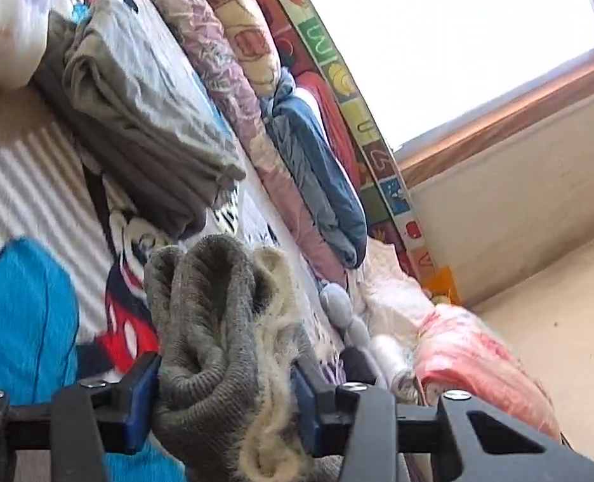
Given pixel (446, 330) and pixel (403, 137), the farther one from the lens is pixel (403, 137).
The distance from the camera to pixel (336, 437) is 0.3 feet.
For pixel (105, 218) versus pixel (530, 267), the deeper object is pixel (530, 267).
In the depth comparison of pixel (21, 99) and pixel (407, 326), the closer one is pixel (21, 99).
A straight line from pixel (105, 218) to pixel (403, 137) would be 5.6 feet long.
The distance of pixel (446, 330) from pixel (407, 326) is about 0.6 feet.
